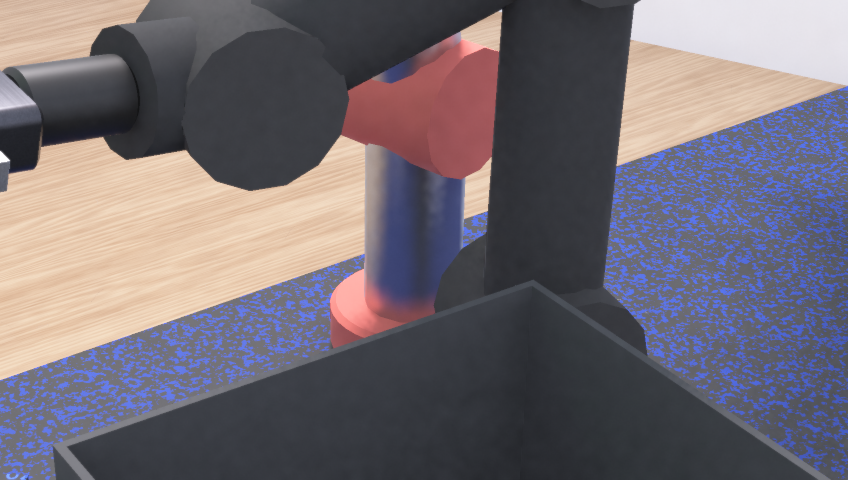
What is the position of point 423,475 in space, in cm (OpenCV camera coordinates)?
(0.0, 12.0, 84.0)

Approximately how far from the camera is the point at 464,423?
84.2cm

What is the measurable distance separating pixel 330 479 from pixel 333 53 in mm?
213

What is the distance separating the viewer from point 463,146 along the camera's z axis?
1082mm

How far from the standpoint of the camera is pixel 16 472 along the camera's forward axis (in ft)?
3.436

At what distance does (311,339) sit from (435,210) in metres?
0.152

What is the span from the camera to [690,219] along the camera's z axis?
1374 millimetres

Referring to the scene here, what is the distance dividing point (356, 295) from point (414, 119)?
0.179 m

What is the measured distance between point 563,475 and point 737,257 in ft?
1.679

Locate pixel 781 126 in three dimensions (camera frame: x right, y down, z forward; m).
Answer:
(0.334, -0.106, 1.544)

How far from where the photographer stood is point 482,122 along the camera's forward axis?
1090 mm

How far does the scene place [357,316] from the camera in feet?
3.796

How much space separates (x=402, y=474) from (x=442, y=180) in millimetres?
317

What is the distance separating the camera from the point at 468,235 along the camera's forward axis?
1340 millimetres

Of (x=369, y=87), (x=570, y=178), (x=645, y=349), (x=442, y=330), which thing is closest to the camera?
(x=442, y=330)

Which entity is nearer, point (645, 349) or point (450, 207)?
point (645, 349)

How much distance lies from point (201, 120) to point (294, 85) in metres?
0.051

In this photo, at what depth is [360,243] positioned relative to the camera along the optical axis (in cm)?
272.3

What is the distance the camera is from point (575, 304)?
89.8 cm

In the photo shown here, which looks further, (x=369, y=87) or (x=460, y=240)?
(x=460, y=240)

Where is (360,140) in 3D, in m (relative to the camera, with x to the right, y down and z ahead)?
(-0.043, -0.067, 1.113)

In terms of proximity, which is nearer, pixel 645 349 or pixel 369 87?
pixel 645 349

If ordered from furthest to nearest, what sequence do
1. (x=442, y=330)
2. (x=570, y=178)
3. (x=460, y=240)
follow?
(x=460, y=240), (x=570, y=178), (x=442, y=330)
